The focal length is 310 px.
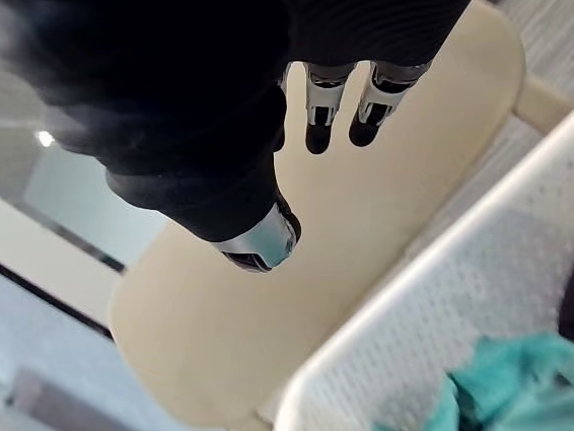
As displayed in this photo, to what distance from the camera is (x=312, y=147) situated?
7.26 inches

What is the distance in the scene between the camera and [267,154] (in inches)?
2.64

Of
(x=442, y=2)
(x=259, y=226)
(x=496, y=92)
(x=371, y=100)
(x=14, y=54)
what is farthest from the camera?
(x=496, y=92)

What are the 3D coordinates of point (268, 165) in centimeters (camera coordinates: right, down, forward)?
(-0.4, -1.2, 7.2)

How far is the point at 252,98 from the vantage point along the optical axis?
0.185 ft

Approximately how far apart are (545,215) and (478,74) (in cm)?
10.7

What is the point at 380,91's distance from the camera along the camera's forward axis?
13.3cm

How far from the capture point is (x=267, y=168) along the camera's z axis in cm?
7.2

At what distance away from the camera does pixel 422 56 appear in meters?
0.07

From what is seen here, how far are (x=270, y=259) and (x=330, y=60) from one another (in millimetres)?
57

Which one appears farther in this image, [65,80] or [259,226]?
[259,226]

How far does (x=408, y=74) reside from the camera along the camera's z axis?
110 mm

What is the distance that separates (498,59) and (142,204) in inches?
10.05

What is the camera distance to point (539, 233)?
188mm

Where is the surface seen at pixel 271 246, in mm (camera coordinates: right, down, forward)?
(-5, 10, 92)

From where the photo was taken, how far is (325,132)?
17.7cm

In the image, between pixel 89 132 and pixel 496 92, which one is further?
pixel 496 92

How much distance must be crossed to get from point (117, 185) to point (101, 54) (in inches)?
1.13

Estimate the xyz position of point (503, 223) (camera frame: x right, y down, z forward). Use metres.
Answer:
(0.133, 0.005, 0.192)

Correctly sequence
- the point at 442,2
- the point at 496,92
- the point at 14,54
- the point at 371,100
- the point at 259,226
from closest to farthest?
the point at 14,54 < the point at 442,2 < the point at 259,226 < the point at 371,100 < the point at 496,92

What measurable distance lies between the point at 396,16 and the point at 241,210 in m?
0.05

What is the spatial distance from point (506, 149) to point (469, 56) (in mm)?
71

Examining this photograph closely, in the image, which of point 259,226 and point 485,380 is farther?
point 485,380
